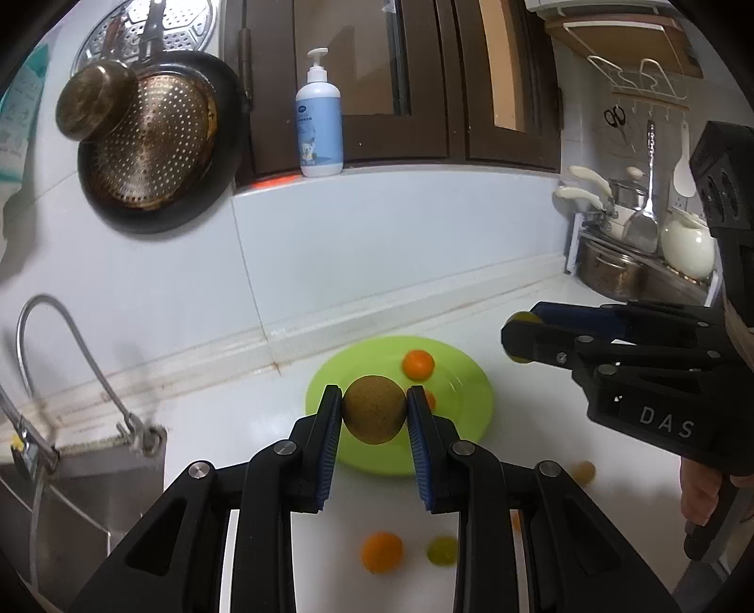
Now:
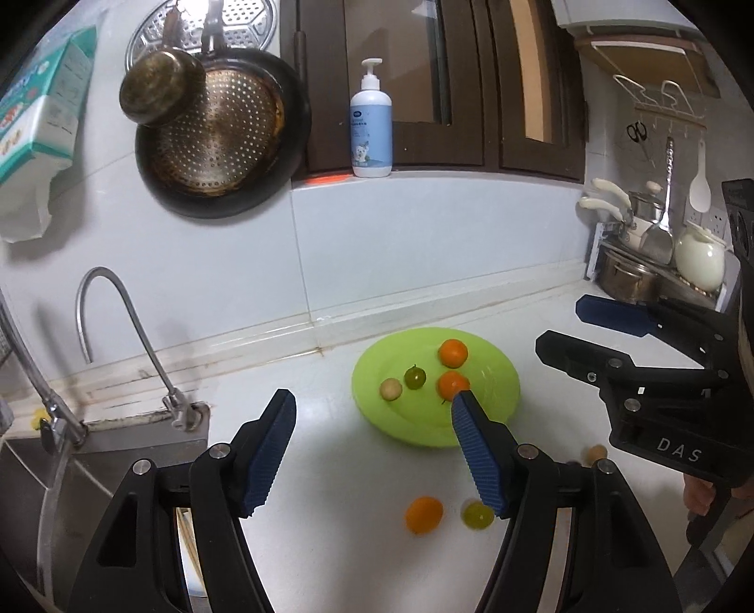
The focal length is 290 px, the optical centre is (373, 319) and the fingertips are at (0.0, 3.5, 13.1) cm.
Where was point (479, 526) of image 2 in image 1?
[445, 562]
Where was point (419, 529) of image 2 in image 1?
[377, 568]
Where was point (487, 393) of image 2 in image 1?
[456, 408]
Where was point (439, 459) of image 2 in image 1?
[402, 488]
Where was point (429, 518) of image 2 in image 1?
[388, 557]
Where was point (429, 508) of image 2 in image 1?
[387, 546]
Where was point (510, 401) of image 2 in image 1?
[483, 415]
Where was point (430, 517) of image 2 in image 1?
[389, 556]
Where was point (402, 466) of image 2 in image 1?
[360, 495]
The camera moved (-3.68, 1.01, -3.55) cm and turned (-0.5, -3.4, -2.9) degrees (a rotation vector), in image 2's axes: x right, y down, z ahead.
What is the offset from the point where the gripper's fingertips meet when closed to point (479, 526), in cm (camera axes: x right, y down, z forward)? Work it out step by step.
Same point in image 1: (445, 562)
Lens distortion: too large to triangulate
Depth: about 19.6 cm
Right of the camera: about 9.3 cm
Down from the camera: about 18.2 cm
From the fingertips = (right, down, depth) - fingertips = (9.3, 18.2, 19.6) - (0.0, 3.5, 13.1) = (9.3, 14.7, 6.5) cm
Is that point where the fingertips would close? no
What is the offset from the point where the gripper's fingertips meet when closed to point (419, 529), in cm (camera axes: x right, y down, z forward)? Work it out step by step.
Same point in image 1: (377, 568)
Lens distortion: too large to triangulate
Depth: about 19.9 cm
Right of the camera: about 3.9 cm
Down from the camera: about 18.0 cm
From the fingertips = (right, down, depth) - fingertips = (3.9, 18.0, 19.9) - (0.0, 3.5, 13.1) = (3.9, 14.5, 6.8) cm
Is that point where the fingertips would close? no
